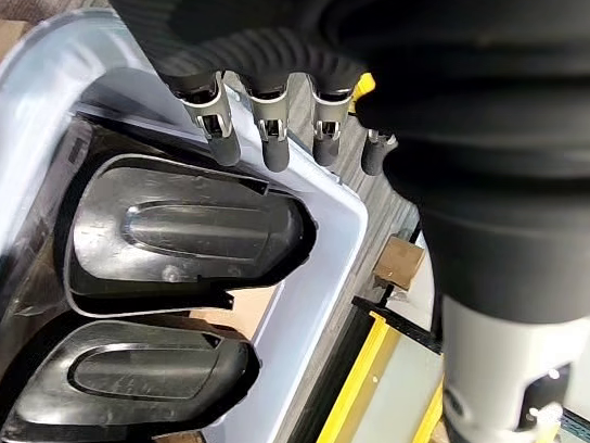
Of the spot at (131,60) and the spot at (303,9), which sits deeper in the scene? The spot at (131,60)
Which is farther from the spot the photo was taken from, the spot at (513,37) or the spot at (359,101)? The spot at (359,101)
Based on this photo, what's the distance between the spot at (283,48) and the spot at (359,101)? About 1.0 in
The spot at (81,251) is how far from the camera? About 11.9 in
How much distance separates the camera from the spot at (283,48)? About 3.2 in
Kindly provide the distance between the spot at (131,60) and the spot at (63,298). About 8.7 in
